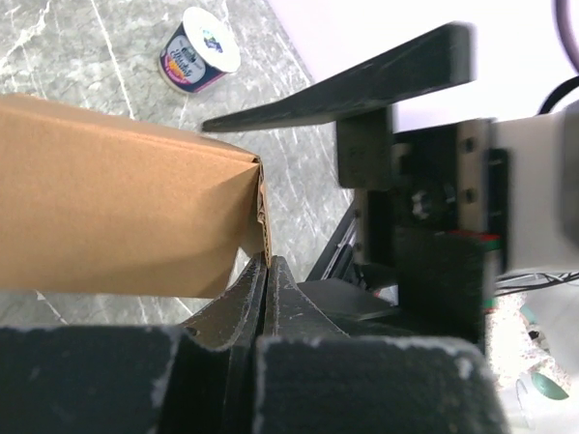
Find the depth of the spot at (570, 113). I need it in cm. The estimated depth of the spot at (570, 113) from the camera is 12.5 centimeters.
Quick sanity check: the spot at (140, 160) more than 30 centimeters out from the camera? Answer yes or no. No.
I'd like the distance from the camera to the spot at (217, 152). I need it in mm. In camera coordinates, the spot at (217, 152) has a depth of 138 millimeters.
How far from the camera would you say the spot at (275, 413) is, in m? From where the picture was taken, the spot at (275, 413) is about 0.029 meters away.
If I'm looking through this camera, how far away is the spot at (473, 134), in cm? Relative to the camera, the spot at (473, 134) sits at a depth of 14.7 centimeters.
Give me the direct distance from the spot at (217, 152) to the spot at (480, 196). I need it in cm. A string stretched from the spot at (217, 152) to the spot at (480, 196) would measure 10.2 centimeters.
